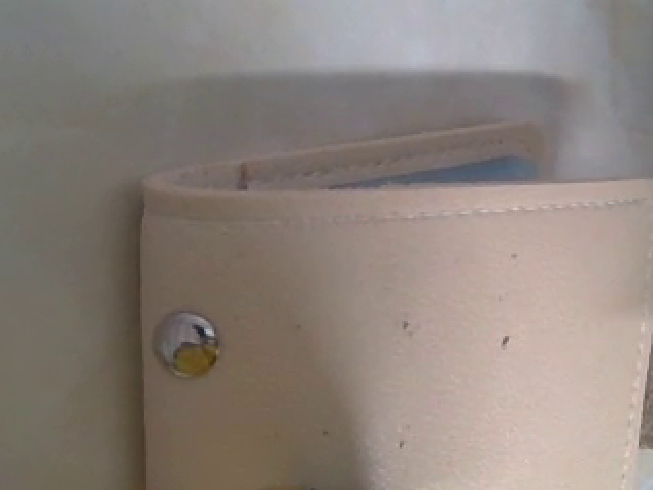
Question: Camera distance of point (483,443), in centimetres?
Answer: I'd estimate 10.5 cm.

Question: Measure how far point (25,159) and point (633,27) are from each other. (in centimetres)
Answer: It's about 12.0 cm.

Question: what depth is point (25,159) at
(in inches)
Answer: 3.0 in from the camera.

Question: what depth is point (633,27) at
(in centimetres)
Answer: 15.2 cm, roughly.

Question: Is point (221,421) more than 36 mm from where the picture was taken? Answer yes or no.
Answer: yes

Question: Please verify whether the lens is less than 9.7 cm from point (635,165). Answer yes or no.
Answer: no

